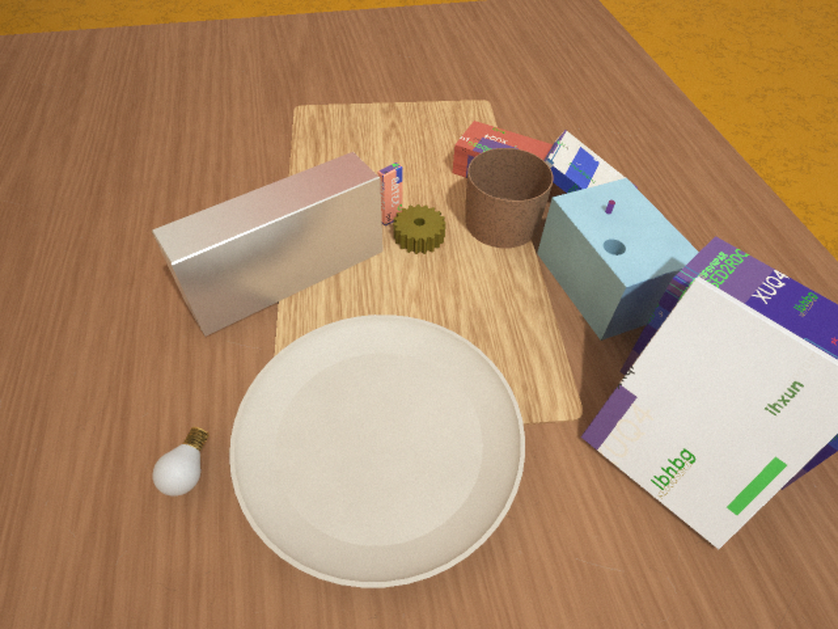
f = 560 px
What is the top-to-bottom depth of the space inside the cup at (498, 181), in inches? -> 1.9
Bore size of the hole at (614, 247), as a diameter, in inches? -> 0.6
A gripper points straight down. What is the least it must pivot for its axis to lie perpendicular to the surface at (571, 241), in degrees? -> 90
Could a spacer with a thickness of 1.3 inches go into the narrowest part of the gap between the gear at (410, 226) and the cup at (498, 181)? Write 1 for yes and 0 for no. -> 0
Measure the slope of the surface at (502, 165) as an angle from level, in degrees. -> 88
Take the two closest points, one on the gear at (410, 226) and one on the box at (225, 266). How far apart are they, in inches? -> 0.5
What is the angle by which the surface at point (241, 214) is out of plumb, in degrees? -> 90
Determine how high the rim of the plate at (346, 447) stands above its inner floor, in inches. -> 0.5
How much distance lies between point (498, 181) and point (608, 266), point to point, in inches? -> 5.8
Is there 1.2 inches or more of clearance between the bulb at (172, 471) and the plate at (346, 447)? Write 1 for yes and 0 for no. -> 0
